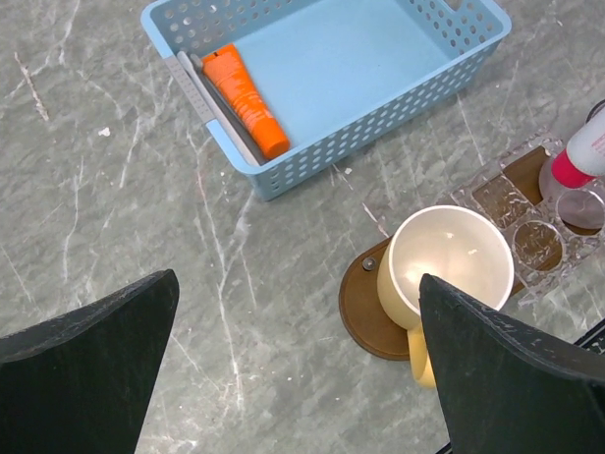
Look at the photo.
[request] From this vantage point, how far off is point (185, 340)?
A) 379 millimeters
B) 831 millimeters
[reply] A
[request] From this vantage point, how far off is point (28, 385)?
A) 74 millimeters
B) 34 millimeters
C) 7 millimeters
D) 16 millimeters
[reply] A
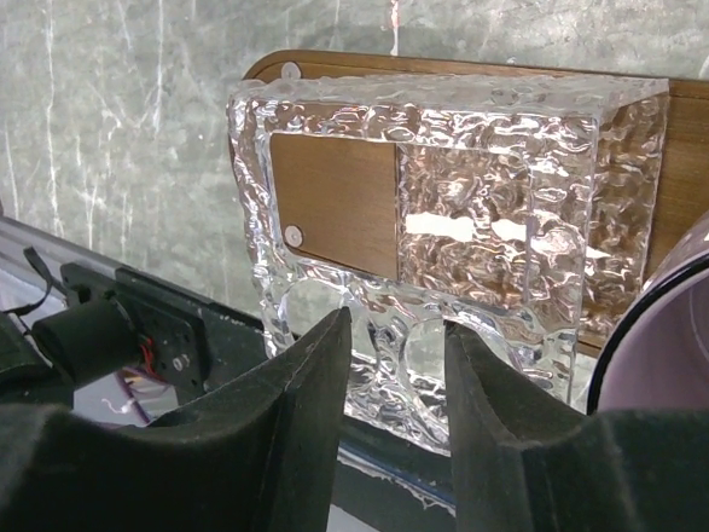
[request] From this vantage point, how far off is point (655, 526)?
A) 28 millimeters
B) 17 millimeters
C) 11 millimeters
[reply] A
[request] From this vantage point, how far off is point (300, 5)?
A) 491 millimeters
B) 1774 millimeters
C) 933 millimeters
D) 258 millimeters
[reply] D
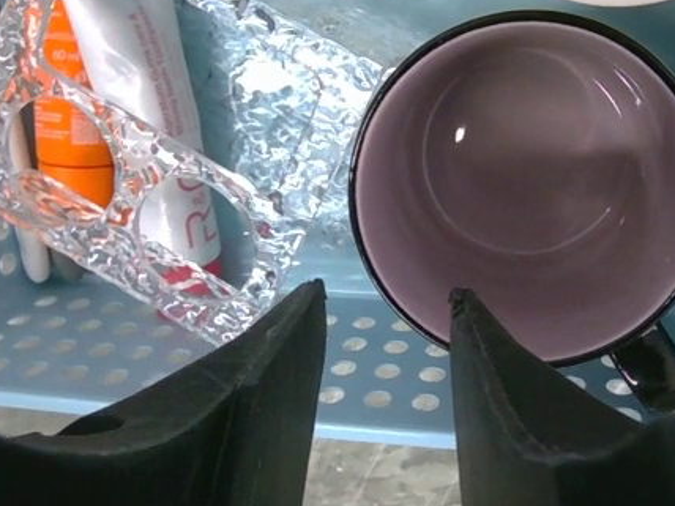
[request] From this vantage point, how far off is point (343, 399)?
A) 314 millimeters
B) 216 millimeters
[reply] B
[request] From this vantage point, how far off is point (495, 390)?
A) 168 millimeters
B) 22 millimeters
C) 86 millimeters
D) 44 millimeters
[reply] C
